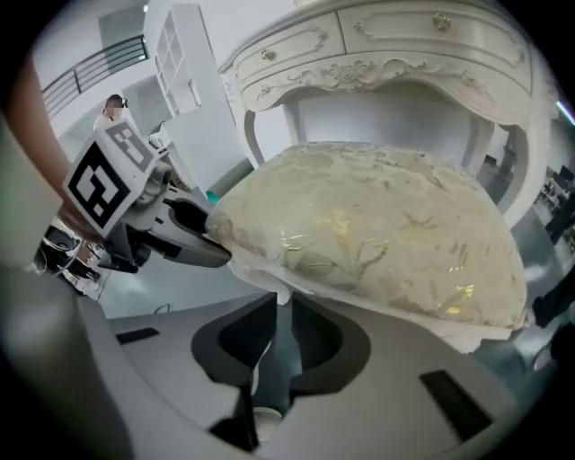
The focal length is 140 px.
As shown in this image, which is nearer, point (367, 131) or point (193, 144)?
point (367, 131)

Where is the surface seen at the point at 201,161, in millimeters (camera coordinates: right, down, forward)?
(-728, -577, 980)

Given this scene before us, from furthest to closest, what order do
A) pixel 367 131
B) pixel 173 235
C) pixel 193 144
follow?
1. pixel 193 144
2. pixel 367 131
3. pixel 173 235

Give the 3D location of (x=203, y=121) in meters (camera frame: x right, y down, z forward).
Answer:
(-0.688, -0.885, 0.843)

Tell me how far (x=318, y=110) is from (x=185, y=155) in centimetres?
102.5

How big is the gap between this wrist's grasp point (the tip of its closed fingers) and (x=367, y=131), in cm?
82.0

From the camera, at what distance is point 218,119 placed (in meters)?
0.922

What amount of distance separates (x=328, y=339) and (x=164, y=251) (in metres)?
0.170

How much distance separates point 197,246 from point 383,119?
0.828 m

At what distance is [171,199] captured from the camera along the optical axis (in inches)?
6.14

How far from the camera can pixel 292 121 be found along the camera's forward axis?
0.660 meters

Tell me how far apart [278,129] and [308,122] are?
215 millimetres

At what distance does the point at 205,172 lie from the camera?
1043 mm

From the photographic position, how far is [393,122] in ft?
1.422

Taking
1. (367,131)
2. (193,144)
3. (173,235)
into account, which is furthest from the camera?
(193,144)

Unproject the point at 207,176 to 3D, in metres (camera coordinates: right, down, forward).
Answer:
(-0.705, -0.467, 1.071)

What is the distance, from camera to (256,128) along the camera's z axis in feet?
2.925

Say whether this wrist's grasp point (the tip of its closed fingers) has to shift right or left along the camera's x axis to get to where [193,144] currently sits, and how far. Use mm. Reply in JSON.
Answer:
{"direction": "left", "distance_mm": 753}

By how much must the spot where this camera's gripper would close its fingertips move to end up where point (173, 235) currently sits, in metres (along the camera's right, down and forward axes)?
(-0.112, -0.045, 0.013)

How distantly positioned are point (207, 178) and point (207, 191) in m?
0.208

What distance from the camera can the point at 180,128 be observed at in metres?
0.742

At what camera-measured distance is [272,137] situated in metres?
0.881

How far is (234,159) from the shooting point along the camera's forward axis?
120.6cm

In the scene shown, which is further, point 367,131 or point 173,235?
point 367,131

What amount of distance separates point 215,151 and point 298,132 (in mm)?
786
